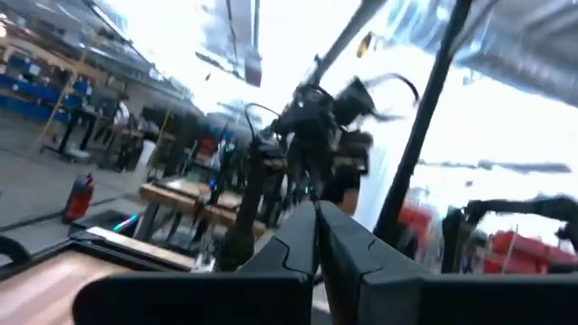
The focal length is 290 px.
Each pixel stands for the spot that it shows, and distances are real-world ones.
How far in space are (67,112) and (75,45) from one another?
1011 mm

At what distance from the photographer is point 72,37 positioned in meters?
4.345

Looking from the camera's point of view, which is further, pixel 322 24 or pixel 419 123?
pixel 322 24

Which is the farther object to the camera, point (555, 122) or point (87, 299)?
point (555, 122)

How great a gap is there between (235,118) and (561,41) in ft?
12.621

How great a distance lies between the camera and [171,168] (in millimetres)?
4663

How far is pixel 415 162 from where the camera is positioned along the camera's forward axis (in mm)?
769

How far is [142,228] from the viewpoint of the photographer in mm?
1684

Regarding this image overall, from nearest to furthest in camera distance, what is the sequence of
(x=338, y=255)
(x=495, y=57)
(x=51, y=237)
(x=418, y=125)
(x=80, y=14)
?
(x=338, y=255) → (x=418, y=125) → (x=51, y=237) → (x=495, y=57) → (x=80, y=14)

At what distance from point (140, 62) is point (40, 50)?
1362mm

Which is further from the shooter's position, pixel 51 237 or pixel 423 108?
pixel 51 237

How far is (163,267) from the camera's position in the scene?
0.719 meters

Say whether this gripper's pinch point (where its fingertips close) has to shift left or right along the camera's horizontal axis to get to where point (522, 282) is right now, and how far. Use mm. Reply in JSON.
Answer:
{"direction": "right", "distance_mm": 18}

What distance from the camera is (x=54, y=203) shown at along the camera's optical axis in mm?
2932

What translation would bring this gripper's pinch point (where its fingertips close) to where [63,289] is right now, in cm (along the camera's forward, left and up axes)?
(42.3, 43.0, -21.0)

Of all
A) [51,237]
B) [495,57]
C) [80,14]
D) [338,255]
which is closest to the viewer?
[338,255]

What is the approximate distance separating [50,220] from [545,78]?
15.642 ft

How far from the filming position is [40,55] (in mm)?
4250

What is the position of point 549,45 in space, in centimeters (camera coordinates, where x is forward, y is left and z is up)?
(243.5, -217.3, 100.5)

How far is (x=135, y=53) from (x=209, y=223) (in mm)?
4029

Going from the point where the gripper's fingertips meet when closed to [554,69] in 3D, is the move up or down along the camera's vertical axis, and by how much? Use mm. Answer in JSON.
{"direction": "up", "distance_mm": 881}

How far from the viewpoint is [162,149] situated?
4.646m

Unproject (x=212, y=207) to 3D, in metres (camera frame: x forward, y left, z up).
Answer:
(1.720, 0.462, -0.248)

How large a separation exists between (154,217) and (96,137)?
3670mm

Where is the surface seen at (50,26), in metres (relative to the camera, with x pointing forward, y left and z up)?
(4.182, 3.485, 2.002)

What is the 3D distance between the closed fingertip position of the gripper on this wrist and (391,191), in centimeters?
72.3

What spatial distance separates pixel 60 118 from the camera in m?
4.393
